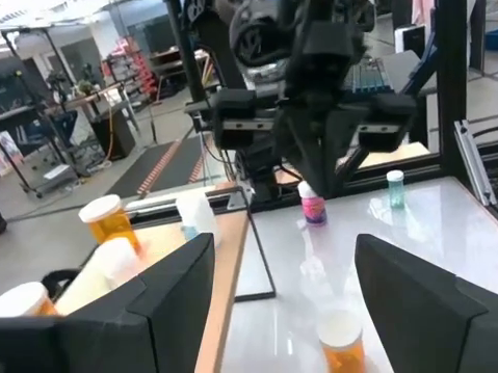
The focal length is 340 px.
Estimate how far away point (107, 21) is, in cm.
439.4
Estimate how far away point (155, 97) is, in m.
4.917
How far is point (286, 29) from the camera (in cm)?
31.6
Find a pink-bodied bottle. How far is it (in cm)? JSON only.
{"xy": [316, 208], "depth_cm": 58.3}
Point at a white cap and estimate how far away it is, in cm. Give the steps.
Location: (105, 205)
Edges: (79, 217), (120, 200)
Size in the image = sqrt((120 - 79)^2 + (217 - 200)^2) = 44 px
Physical size: about 4.6 cm
Depth = focal length * physical size / size in the image = 340 * 4.6 / 44 = 35.5 cm
